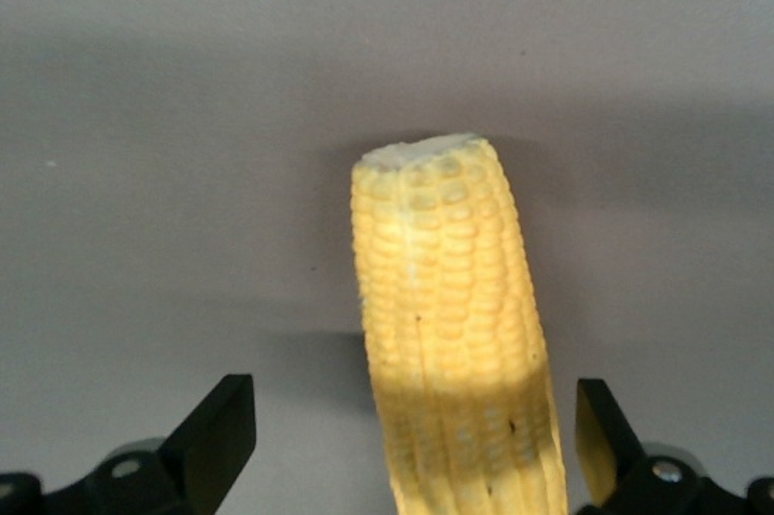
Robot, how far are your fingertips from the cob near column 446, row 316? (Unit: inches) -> 2.0 inches
